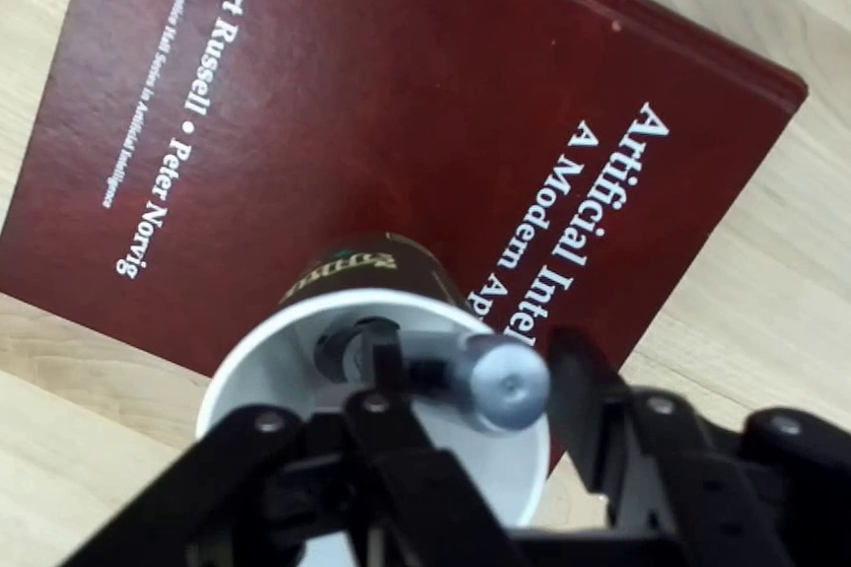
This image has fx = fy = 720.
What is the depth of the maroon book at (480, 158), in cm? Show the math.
Actual span: about 26.5 cm
Edges: (25, 158), (762, 158)
Apparent span = 762 - 25 = 737 px
Depth = focal length * actual span / apparent span = 720 * 26.5 / 737 = 25.9 cm
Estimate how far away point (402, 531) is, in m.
0.089
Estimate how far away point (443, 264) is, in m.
0.275
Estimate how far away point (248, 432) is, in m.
0.115
